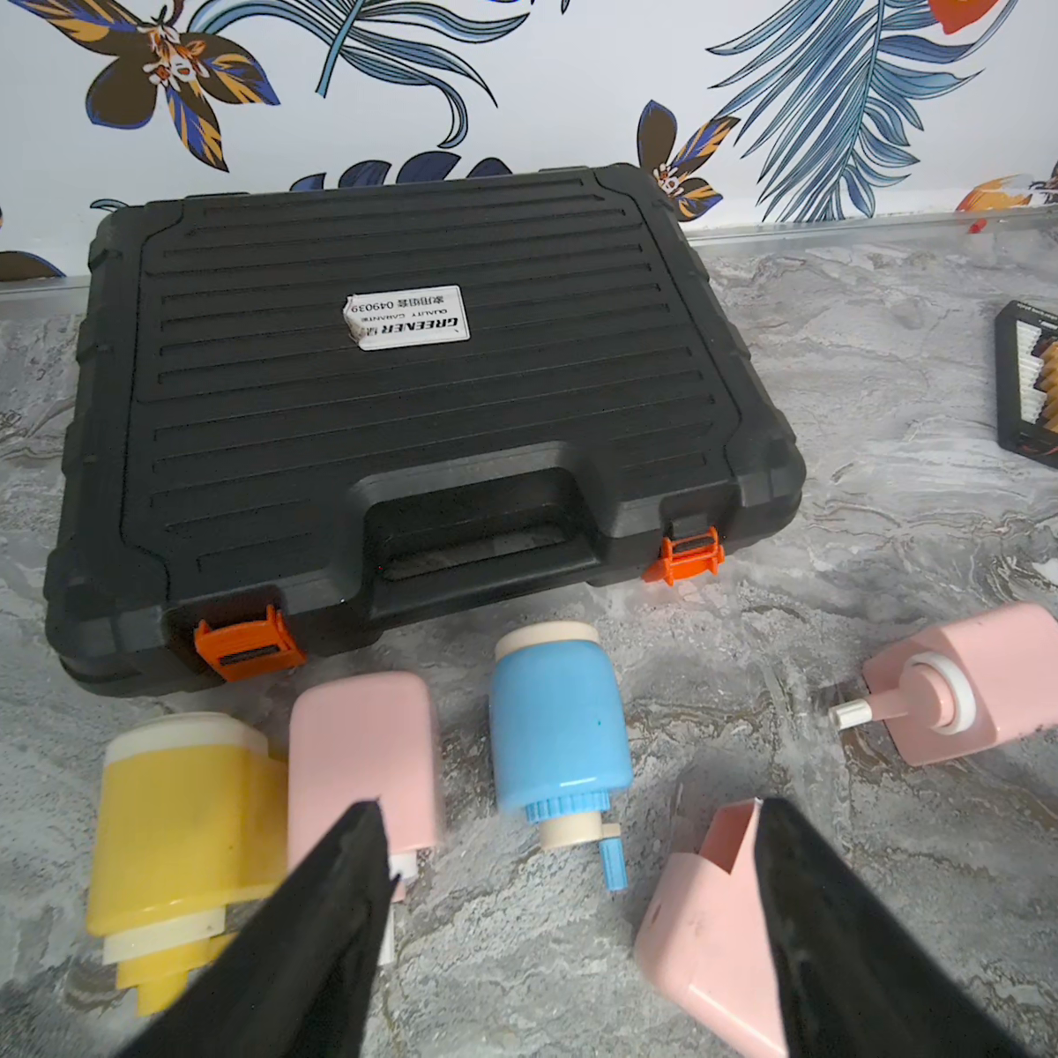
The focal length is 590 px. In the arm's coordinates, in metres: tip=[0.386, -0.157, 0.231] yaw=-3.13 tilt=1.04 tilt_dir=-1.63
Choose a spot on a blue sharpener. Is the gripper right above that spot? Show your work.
Blue sharpener: pixel (560, 732)
Spot straight below the gripper: (517, 880)
Error right in the picture ≈ 0.012 m
Error up in the picture ≈ 0.045 m
Picture right, in the arm's axes = (cos(yaw), sin(yaw)) = (cos(-3.13), sin(-3.13)) = (-1.000, -0.012)
Picture up, in the arm's axes = (-sin(yaw), cos(yaw)) = (0.012, -1.000)
Move = error right · picture right + error up · picture up = 0.012 · (-1.000, -0.012) + 0.045 · (0.012, -1.000) = (-0.011, -0.045) m
Goal = tip + move = (0.386, -0.157) + (-0.011, -0.045) = (0.375, -0.202) m
Distance to move = √((-0.011)² + (-0.045)²) = 0.046 m
Lined up (within 0.02 m)? 0.046 ≥ 0.02, so no
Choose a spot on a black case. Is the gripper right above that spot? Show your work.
Black case: pixel (399, 413)
Spot straight below the gripper: (517, 880)
Error right in the picture ≈ -0.073 m
Error up in the picture ≈ 0.189 m
Picture right, in the arm's axes = (cos(yaw), sin(yaw)) = (cos(-3.13), sin(-3.13)) = (-1.000, -0.012)
Picture up, in the arm's axes = (-sin(yaw), cos(yaw)) = (0.012, -1.000)
Move = error right · picture right + error up · picture up = -0.073 · (-1.000, -0.012) + 0.189 · (0.012, -1.000) = (0.075, -0.188) m
Goal = tip + move = (0.386, -0.157) + (0.075, -0.188) = (0.461, -0.345) m
Distance to move = √(0.075² + (-0.188)²) = 0.202 m
Lined up (within 0.02 m)? 0.202 ≥ 0.02, so no
